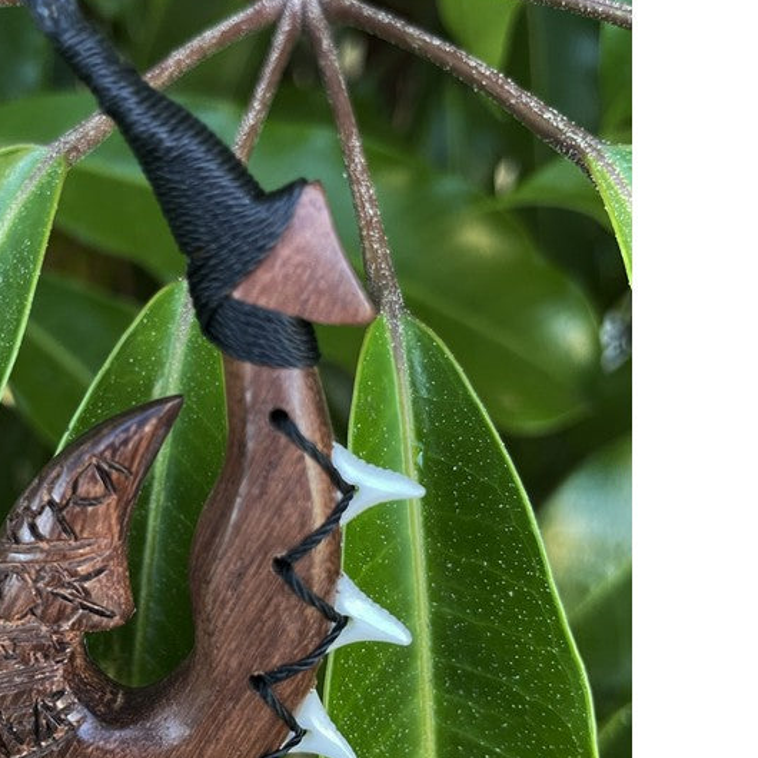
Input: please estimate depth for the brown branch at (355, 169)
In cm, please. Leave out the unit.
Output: 21.3
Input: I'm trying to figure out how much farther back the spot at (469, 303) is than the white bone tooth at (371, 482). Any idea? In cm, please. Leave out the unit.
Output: 7.6
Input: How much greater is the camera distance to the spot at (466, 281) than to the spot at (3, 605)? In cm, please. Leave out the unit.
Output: 7.3
